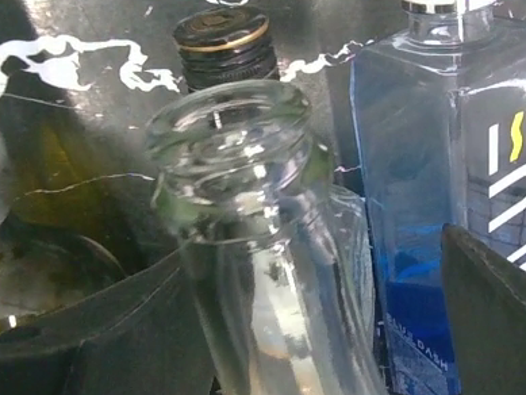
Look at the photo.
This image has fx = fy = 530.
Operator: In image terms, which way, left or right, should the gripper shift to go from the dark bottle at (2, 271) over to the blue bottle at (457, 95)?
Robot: Right
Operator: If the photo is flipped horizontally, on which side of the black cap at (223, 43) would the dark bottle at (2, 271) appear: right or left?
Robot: Right
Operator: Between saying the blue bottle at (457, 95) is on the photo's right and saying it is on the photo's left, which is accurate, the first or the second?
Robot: The first
